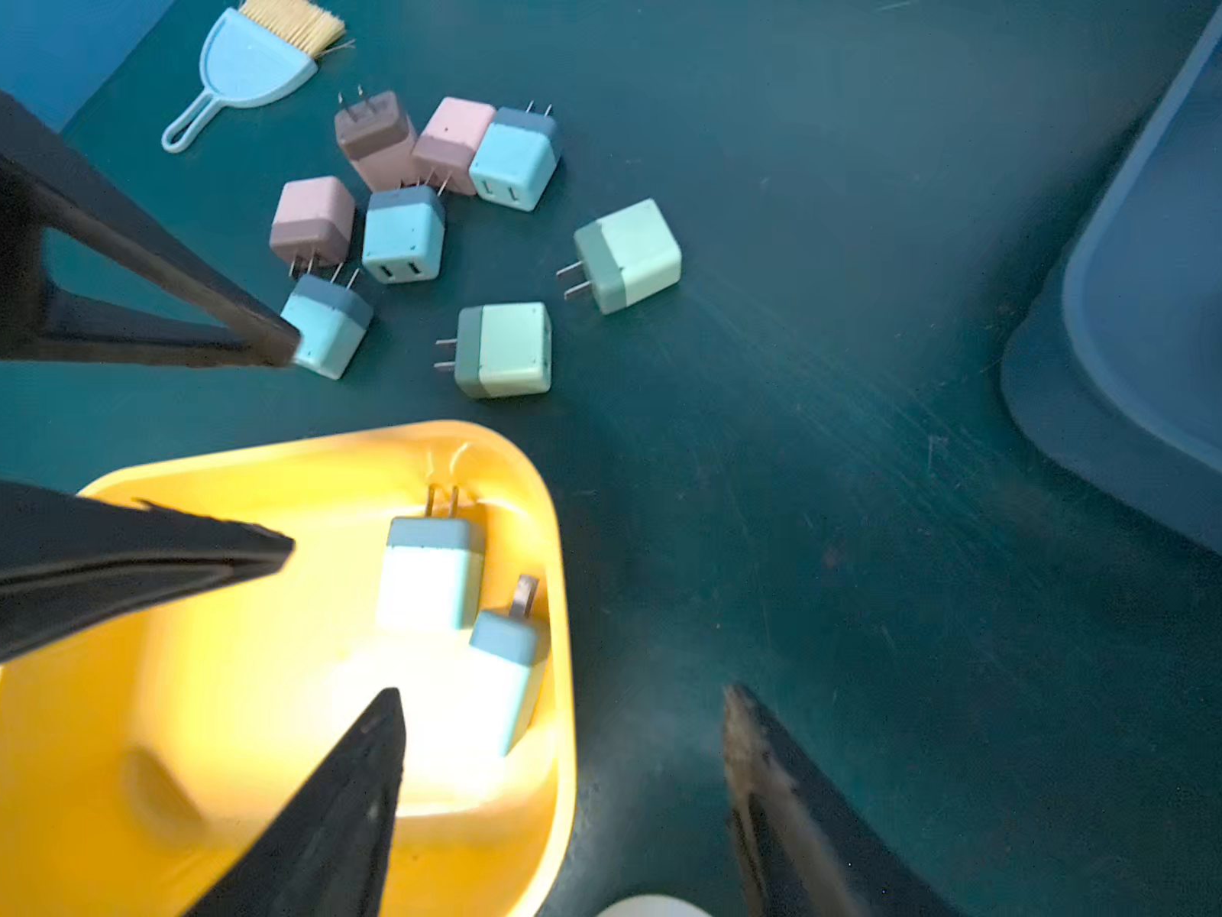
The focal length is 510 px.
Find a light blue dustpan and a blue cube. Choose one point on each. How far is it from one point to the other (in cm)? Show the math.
Light blue dustpan: at (254, 68), depth ~ 40.6 cm
Blue cube: at (407, 215), depth ~ 29.9 cm
Difference in the image plane ~ 21.4 cm
Depth difference = 40.6 - 29.9 = 10.7 cm
Total distance = sqrt(difference in the image plane**2 + depth difference**2) = sqrt(21.4**2 + 10.7**2) = 23.9 cm
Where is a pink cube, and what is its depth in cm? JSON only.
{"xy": [457, 125], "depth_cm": 31.3}
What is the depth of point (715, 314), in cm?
27.4
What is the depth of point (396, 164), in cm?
32.2
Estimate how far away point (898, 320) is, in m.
0.254
